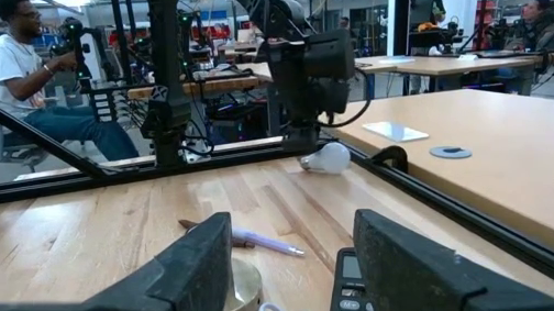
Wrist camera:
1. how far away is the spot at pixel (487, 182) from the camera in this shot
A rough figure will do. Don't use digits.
fifty-seven centimetres
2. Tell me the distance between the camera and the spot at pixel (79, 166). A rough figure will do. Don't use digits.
sixty-nine centimetres
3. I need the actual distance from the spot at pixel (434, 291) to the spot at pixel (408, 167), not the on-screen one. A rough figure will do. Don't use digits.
sixty-six centimetres
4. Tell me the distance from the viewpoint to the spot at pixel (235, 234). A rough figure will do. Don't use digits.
forty-six centimetres
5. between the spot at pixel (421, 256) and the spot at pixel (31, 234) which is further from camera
the spot at pixel (31, 234)
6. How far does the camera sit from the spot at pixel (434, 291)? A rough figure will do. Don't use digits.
seven centimetres
